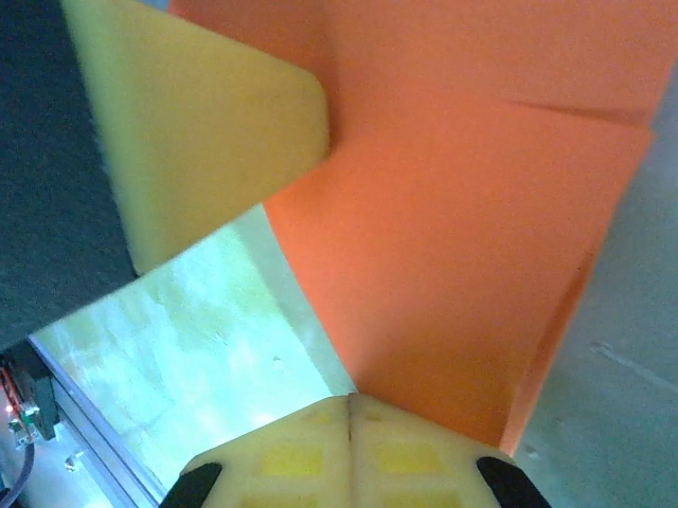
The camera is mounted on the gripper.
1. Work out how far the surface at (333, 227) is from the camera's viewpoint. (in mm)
roughly 84 millimetres
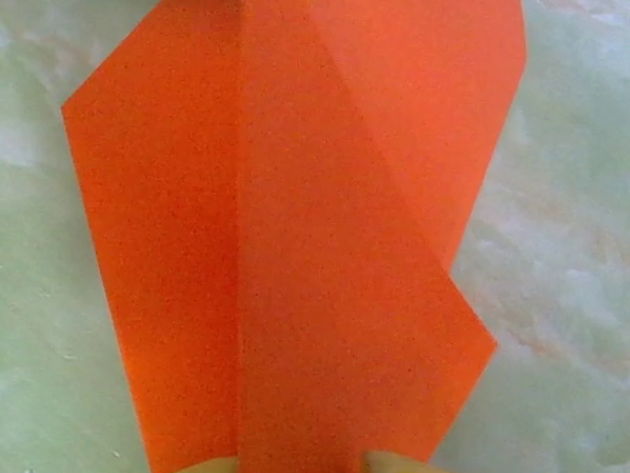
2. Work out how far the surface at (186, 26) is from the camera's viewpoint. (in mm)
roughly 141 millimetres
